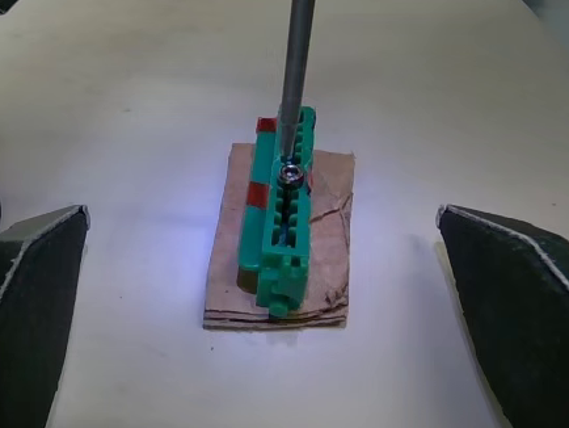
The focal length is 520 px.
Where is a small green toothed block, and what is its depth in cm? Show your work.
Position in the image: (274, 225)
Opposite edges: (271, 315), (279, 141)
Apparent span = sqrt((279 - 271)^2 + (315 - 141)^2) = 174 px
Real span ≈ 3.4 cm
Distance from the camera = focal length * real span / apparent span = 520 * 3.4 / 174 = 10.2 cm
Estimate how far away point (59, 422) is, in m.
0.08
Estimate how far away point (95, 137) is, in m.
0.13
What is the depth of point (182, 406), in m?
0.09
